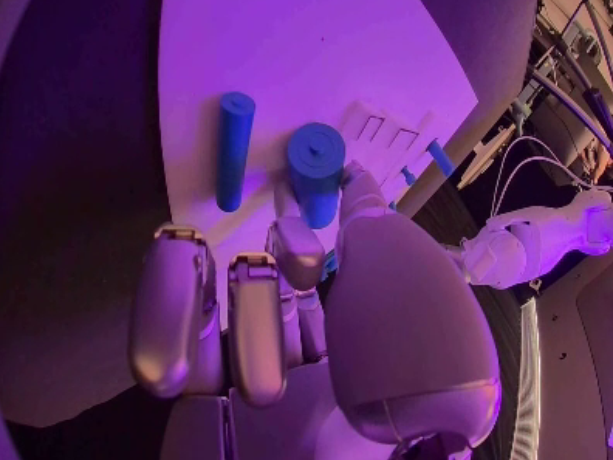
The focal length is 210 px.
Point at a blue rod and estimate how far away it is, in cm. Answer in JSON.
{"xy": [236, 147], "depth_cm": 7.6}
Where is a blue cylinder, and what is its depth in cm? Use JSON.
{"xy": [318, 168], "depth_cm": 10.7}
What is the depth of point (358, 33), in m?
0.084
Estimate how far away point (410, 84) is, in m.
0.139
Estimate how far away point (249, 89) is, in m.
0.076
